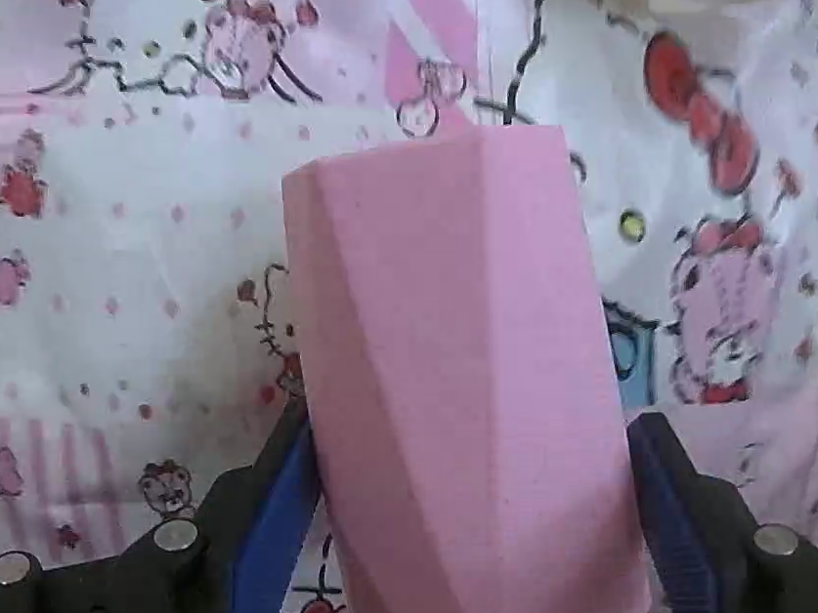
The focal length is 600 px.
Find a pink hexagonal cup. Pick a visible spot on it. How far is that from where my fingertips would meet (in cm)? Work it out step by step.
Where the fingertips would meet: pixel (474, 423), depth: about 13.1 cm
Pink hexagonal cup: pixel (452, 330), depth: about 8.9 cm
Ahead = object depth - fingertip depth = 8.9 - 13.1 = -4.2 cm
Right of the fingertips: about -0.3 cm
Down from the fingertips: about -2.5 cm
Total distance = sqrt(ahead^2 + right^2 + down^2) = sqrt((-4.2)^2 + (-0.3)^2 + (-2.5)^2) = 4.9 cm
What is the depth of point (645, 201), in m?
0.18
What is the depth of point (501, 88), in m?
0.17
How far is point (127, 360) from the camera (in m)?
0.13
